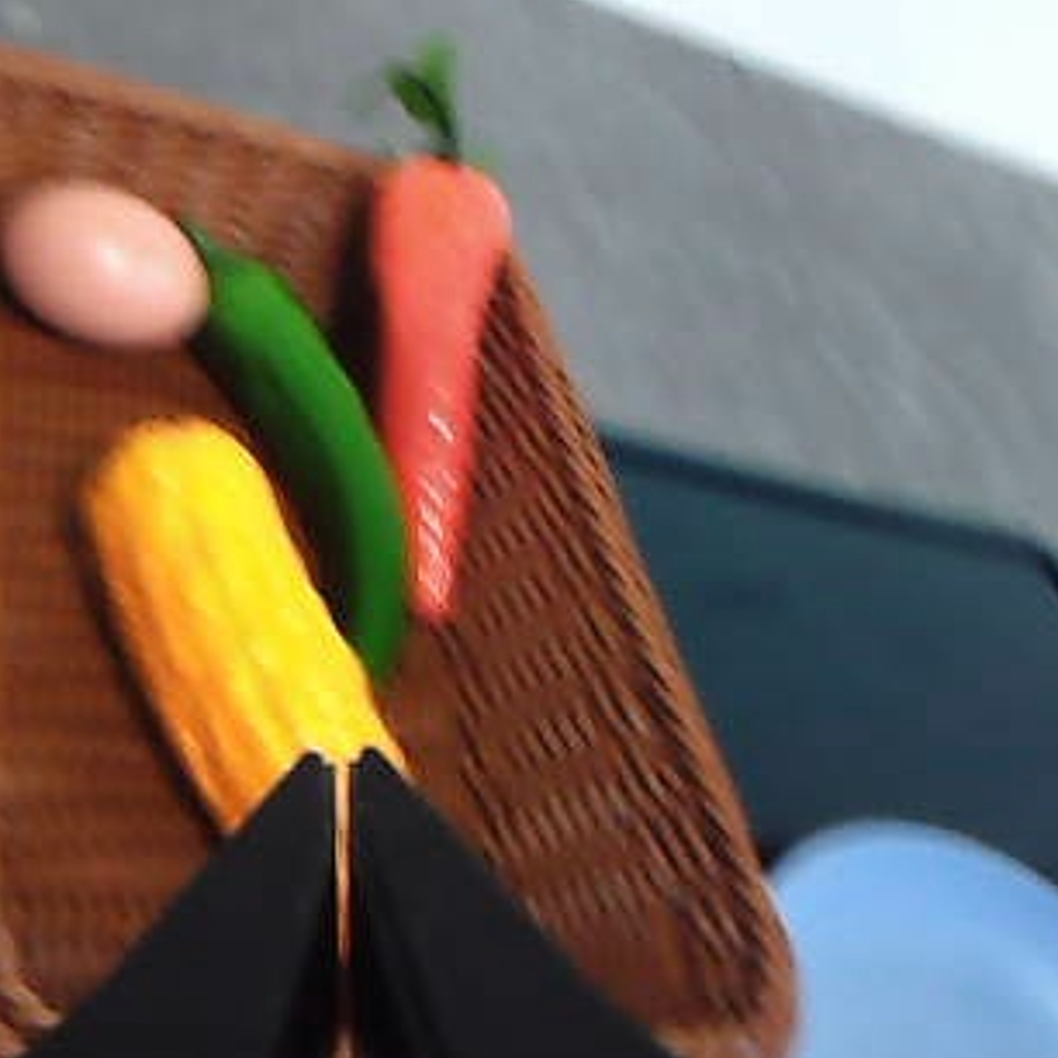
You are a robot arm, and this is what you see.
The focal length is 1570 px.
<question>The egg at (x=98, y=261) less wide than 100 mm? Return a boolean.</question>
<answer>True</answer>
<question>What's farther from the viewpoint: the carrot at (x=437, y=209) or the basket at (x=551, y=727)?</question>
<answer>I think the carrot.</answer>
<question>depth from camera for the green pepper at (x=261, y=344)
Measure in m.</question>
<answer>The green pepper at (x=261, y=344) sits about 0.450 m away.</answer>
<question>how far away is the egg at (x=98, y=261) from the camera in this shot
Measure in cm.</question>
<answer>I'd estimate 43.4 cm.</answer>
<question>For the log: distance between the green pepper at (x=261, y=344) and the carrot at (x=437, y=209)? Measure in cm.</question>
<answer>It's about 7.0 cm.</answer>
